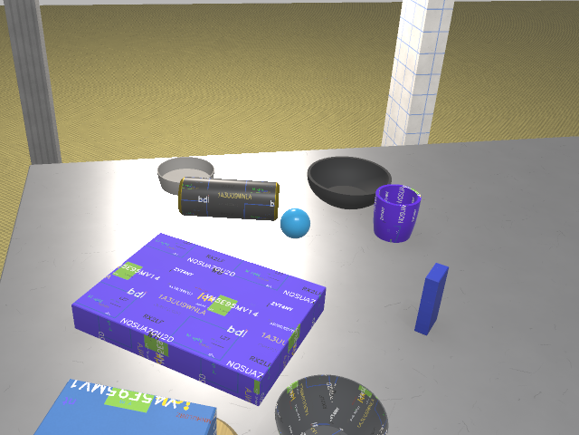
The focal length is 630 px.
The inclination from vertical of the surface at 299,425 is 34°.
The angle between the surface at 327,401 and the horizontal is 61°.
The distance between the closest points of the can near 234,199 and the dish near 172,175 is 1.6 cm.
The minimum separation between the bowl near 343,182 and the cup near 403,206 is 1.4 cm.
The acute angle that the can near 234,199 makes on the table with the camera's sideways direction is 1°.
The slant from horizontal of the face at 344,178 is 42°.
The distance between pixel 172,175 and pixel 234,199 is 16.3 cm.
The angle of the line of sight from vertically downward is 59°.
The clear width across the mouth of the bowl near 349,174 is 11.2 cm.
